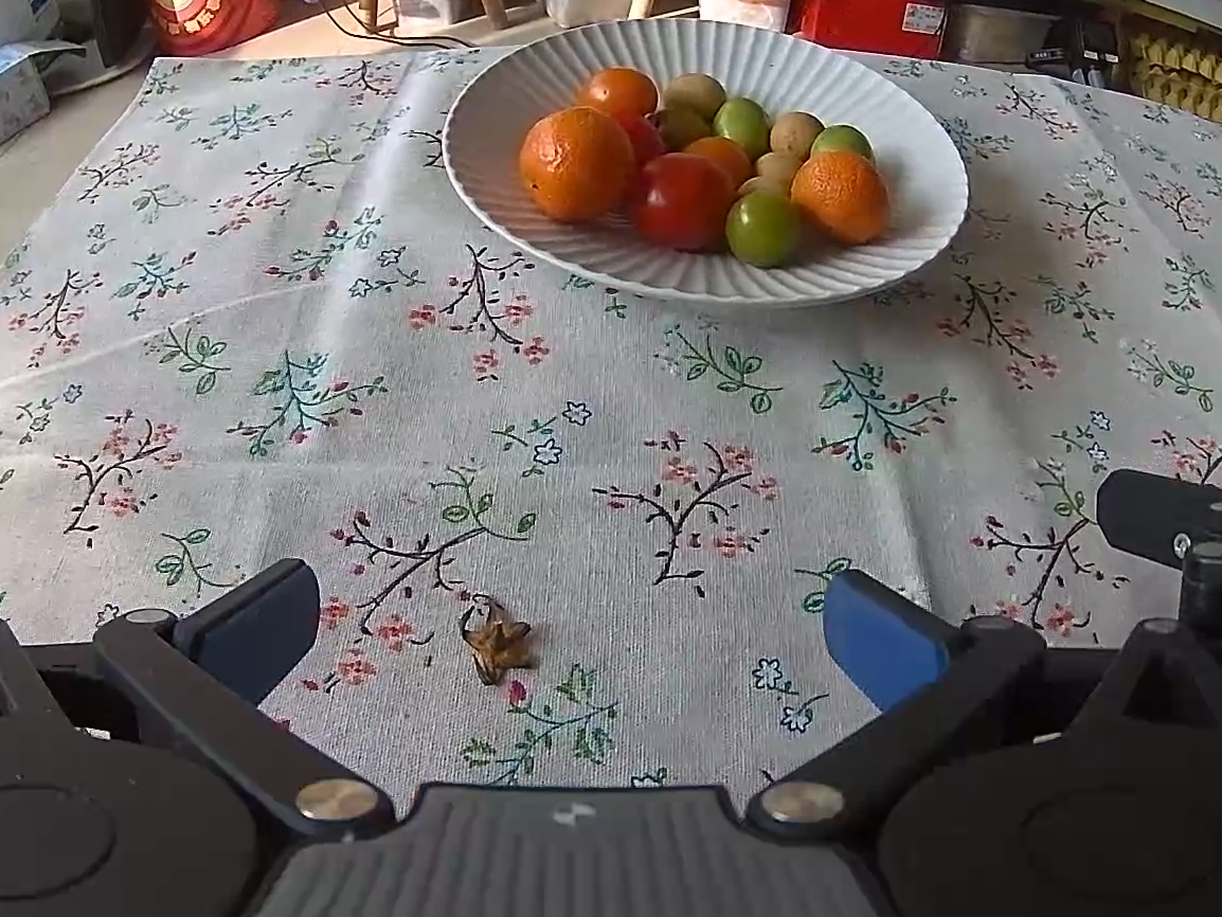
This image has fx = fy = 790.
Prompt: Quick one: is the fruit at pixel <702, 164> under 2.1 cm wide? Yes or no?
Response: no

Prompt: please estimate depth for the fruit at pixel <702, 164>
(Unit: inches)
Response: about 10.6 in

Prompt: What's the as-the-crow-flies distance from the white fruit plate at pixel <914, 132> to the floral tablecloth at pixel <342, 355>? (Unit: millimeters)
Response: about 251 mm

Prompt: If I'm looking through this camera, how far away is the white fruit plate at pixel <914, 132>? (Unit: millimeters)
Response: about 305 mm

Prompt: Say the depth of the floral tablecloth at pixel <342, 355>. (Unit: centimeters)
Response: about 27.2 cm

